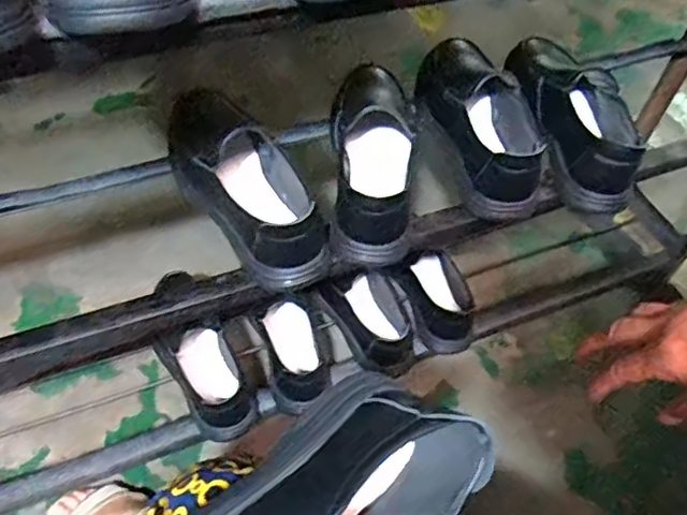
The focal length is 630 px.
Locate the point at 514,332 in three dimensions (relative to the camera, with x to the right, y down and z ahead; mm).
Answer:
(291, 127, 1067)

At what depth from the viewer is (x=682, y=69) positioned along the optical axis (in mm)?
984

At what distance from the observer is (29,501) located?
77.0 cm

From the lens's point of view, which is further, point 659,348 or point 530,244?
point 530,244

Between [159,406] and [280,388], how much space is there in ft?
0.73

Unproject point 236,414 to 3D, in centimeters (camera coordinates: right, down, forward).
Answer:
(-13.5, 19.9, 79.5)

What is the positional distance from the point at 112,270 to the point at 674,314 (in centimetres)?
89.5

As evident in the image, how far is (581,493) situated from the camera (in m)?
0.91

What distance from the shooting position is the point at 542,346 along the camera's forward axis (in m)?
1.05

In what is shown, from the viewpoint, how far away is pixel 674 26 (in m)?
1.81

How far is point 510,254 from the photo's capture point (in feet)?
3.80

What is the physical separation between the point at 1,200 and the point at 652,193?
1181mm

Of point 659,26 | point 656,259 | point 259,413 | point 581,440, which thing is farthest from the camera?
point 659,26

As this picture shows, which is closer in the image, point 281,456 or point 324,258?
point 281,456

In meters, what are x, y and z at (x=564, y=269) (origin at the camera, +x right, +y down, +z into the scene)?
(0.409, 0.023, 1.165)

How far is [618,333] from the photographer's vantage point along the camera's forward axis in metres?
0.43

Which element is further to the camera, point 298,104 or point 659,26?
point 659,26

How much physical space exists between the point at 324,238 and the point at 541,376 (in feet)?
1.90

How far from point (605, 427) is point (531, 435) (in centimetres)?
12.3

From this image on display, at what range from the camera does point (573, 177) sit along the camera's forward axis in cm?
70.5

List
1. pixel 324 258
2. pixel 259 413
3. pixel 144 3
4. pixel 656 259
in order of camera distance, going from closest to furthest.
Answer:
1. pixel 144 3
2. pixel 324 258
3. pixel 259 413
4. pixel 656 259

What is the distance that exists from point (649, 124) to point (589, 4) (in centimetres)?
83.7

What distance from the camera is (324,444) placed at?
14.85 inches
